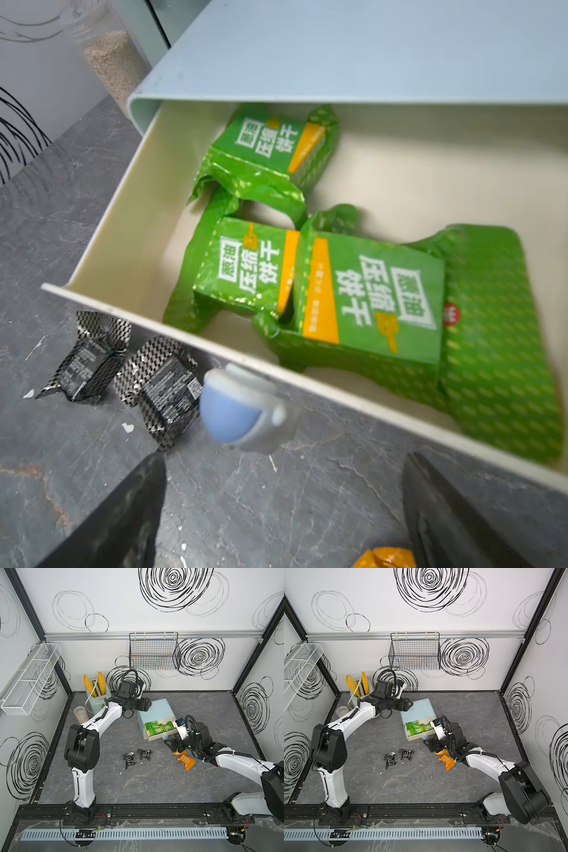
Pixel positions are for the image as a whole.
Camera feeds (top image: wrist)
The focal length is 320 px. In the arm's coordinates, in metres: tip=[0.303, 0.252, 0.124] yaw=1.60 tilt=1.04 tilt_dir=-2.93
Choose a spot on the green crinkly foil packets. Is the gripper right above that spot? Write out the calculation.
Green crinkly foil packets: pixel (371, 290)
Where the gripper would land: (341, 479)
Offset right in the picture ≈ 0.031 m
Offset up in the picture ≈ 0.040 m
Picture right, in the arm's axes = (cos(yaw), sin(yaw)) = (cos(1.60), sin(1.60)) = (-0.029, 1.000)
Picture up, in the arm's axes = (-sin(yaw), cos(yaw)) = (-1.000, -0.029)
Move = offset right * picture right + offset up * picture up = 0.031 * (-0.029, 1.000) + 0.040 * (-1.000, -0.029) = (-0.041, 0.030) m
Goal = tip + move = (0.303, 0.252) + (-0.041, 0.030) = (0.262, 0.282) m
Length of the move = sqrt((-0.041)^2 + 0.030^2) = 0.051 m
Lined up (within 0.02 m)? 0.051 >= 0.02, so no
